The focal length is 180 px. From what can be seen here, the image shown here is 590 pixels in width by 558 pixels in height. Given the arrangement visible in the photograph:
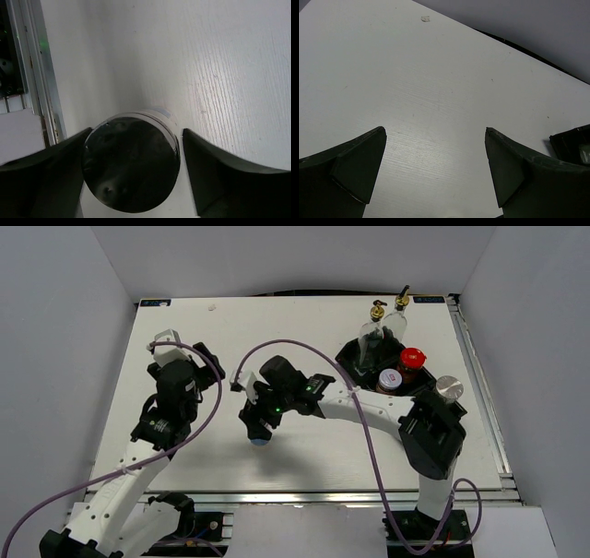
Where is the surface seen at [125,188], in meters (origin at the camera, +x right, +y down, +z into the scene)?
(-0.011, 0.043, 0.098)

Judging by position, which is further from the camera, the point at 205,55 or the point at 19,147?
the point at 19,147

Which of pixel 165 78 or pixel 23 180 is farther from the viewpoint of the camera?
pixel 165 78

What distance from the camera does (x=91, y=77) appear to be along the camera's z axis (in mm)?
256

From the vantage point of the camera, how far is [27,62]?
0.273m

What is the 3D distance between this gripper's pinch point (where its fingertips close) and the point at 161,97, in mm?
102

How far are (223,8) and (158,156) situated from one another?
219 mm

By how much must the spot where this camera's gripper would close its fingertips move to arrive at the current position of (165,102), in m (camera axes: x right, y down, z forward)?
(0.032, -0.029, 0.091)

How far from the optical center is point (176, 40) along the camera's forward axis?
0.767ft

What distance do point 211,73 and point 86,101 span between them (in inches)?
6.96

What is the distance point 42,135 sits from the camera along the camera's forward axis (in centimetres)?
27.3

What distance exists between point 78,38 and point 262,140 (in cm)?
28.5

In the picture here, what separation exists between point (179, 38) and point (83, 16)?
14.2cm

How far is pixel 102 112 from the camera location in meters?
0.256

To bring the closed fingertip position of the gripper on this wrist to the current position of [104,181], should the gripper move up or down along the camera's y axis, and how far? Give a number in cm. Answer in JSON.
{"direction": "down", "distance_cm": 2.3}

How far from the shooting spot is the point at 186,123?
23.7 cm

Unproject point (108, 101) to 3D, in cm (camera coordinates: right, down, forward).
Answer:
(-5.3, -1.5, 25.4)

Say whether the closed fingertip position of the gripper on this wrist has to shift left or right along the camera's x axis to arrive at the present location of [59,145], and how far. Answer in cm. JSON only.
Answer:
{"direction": "left", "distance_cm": 4.3}

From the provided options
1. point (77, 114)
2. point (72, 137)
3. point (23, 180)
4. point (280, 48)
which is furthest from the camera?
point (77, 114)

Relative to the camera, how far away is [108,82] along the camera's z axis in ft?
0.828

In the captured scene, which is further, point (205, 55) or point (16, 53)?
point (16, 53)

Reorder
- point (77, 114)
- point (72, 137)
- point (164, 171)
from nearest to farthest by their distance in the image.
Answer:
point (164, 171) → point (72, 137) → point (77, 114)

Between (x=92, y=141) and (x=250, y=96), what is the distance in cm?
20.6

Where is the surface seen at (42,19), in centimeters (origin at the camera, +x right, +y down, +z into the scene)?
(-15.8, -14.1, 26.9)

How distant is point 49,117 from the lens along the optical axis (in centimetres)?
27.2

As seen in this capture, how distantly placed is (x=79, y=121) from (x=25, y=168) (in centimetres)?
20.4

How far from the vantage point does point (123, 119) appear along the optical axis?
99mm
